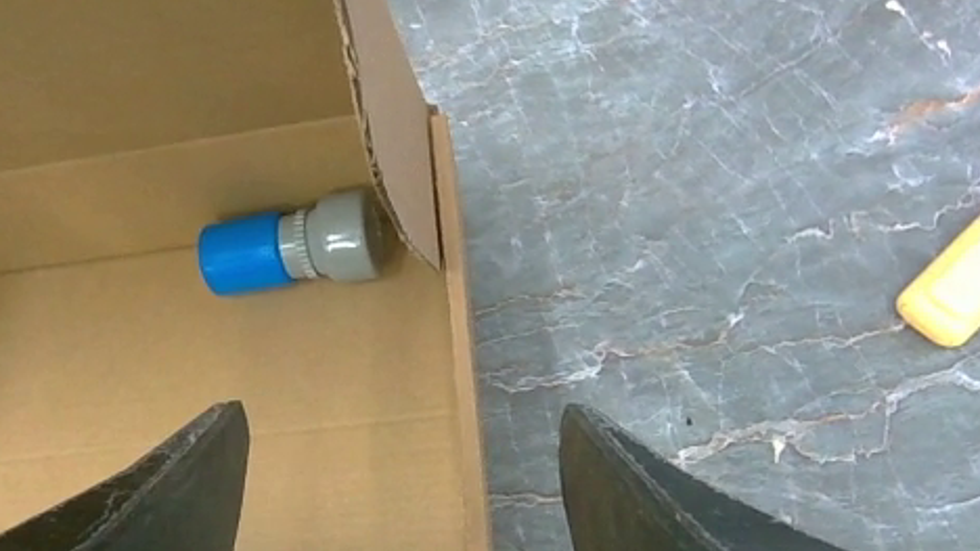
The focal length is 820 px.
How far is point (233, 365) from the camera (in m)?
0.305
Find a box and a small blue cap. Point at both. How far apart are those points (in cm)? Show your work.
Box: pixel (55, 38), depth ≈ 21.0 cm
Small blue cap: pixel (237, 250), depth ≈ 29.4 cm
Gap in the image plane ≈ 5.7 cm
Depth gap = 29.4 - 21.0 = 8.4 cm
Distance = √(gap in the image plane² + depth gap²) = √(5.7² + 8.4²) = 10.2 cm
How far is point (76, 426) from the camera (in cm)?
30.7
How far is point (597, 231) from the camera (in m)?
0.304
